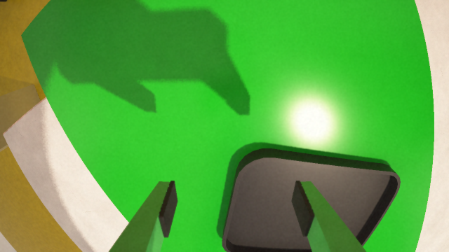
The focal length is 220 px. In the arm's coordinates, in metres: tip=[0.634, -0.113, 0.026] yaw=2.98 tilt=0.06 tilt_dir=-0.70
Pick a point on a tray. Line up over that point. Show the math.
Tray: at (273, 192)
Going straight down, the gripper lands at: (236, 136)
Offset right in the image ≈ 0.036 m
Offset up in the image ≈ -0.056 m
Image right, in the arm's axes = (cos(yaw), sin(yaw)) = (cos(2.98), sin(2.98)) = (-0.987, 0.161)
Image up, in the arm's axes = (-sin(yaw), cos(yaw)) = (-0.161, -0.987)
Move = offset right × image right + offset up × image up = 0.036 × (-0.987, 0.161) + (-0.056) × (-0.161, -0.987) = (-0.027, 0.061) m
Target = tip + move = (0.634, -0.113) + (-0.027, 0.061) = (0.607, -0.052) m
Distance to move = √((-0.027)² + 0.061²) = 0.067 m
Lined up before moving (within 0.02 m)? 0.067 ≥ 0.02, so no
